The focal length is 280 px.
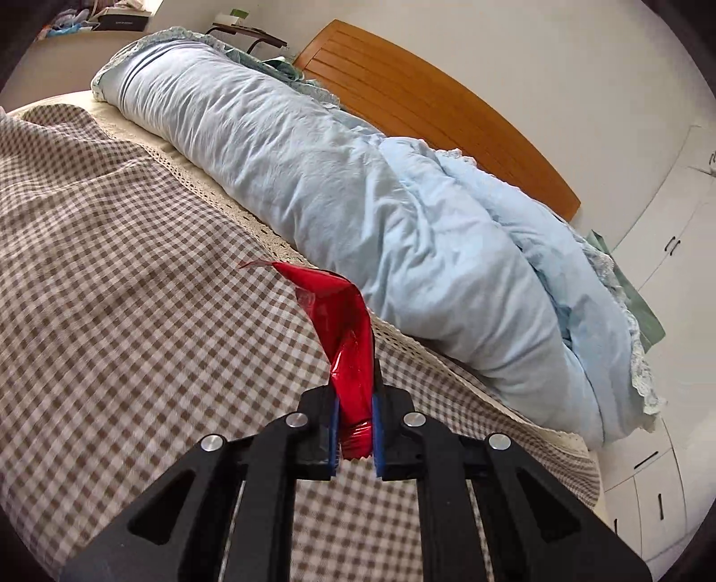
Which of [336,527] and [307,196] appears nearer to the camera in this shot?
[336,527]

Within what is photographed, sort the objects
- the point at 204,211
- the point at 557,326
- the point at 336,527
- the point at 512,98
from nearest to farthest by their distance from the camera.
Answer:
the point at 336,527, the point at 557,326, the point at 204,211, the point at 512,98

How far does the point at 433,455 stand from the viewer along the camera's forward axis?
0.198 ft

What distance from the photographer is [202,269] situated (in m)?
0.224

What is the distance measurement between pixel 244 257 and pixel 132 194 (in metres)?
0.164

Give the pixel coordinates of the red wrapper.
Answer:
[343, 323]

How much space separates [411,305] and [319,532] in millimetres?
195

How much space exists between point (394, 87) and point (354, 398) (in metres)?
1.482

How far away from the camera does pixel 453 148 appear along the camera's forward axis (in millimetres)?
1173

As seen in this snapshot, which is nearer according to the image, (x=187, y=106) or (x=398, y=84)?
(x=187, y=106)

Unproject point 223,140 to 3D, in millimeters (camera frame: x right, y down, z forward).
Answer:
(-156, -184, 260)

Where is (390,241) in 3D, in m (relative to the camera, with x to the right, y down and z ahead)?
(0.031, -0.051, 0.250)

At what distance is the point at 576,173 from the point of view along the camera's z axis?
1072mm

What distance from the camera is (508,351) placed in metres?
0.228

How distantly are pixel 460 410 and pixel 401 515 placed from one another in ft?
0.426

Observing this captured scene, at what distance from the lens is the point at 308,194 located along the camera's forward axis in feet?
0.841

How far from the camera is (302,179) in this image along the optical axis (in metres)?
0.256

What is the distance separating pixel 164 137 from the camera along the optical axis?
0.282m
